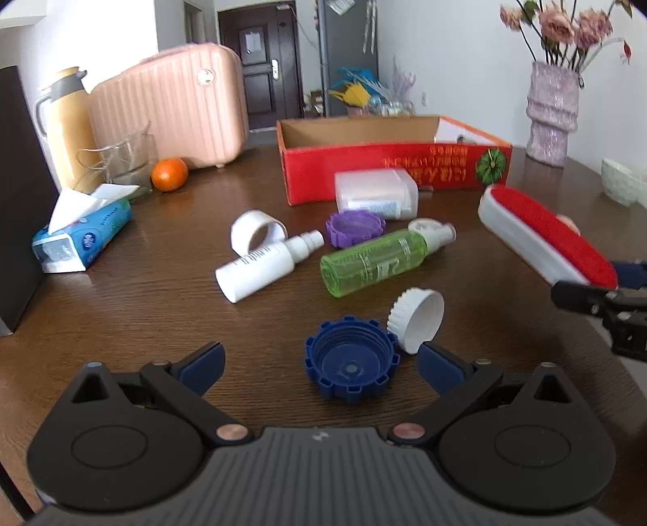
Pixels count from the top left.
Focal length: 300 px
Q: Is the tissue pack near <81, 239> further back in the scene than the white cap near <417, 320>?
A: Yes
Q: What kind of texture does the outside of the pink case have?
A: It has raised parallel ridges running along its shell.
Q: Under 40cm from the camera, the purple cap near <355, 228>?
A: Yes
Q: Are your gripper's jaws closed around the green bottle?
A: No, the green bottle is lying on the table beyond your open jaws.
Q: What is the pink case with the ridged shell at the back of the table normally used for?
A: Carrying belongings when travelling
